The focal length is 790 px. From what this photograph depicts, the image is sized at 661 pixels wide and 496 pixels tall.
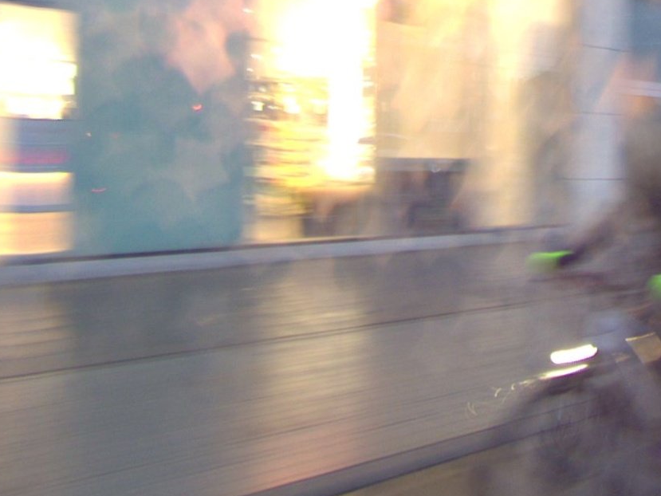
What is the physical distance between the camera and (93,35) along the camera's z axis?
757 cm

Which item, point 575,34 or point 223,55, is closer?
point 223,55

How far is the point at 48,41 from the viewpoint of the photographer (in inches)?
289

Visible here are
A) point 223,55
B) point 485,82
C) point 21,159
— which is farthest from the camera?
point 485,82

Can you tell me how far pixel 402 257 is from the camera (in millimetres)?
9015

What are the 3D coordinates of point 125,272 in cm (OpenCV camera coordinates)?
(-186, 19, 790)

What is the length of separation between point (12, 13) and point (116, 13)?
2.85 feet

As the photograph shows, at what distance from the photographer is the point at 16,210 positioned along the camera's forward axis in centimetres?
742

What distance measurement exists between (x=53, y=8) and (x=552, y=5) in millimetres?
6568

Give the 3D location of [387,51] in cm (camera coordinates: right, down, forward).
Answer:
(67, -219, 905)

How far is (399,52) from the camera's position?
9.22 metres

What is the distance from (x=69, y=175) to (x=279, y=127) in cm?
211

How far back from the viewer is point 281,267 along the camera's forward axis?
839cm

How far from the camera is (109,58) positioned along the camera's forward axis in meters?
7.65

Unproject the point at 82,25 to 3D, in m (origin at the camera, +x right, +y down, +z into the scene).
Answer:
(-2.21, -1.96, 7.50)

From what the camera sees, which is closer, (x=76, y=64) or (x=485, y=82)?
(x=76, y=64)

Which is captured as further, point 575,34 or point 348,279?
point 575,34

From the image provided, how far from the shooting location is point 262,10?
827 cm

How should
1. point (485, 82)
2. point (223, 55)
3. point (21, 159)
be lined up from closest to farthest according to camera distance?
point (21, 159), point (223, 55), point (485, 82)

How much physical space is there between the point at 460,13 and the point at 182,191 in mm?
6747

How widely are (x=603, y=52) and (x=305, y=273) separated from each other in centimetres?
553

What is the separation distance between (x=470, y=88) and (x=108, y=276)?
16.0 feet

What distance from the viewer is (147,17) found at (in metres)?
7.76
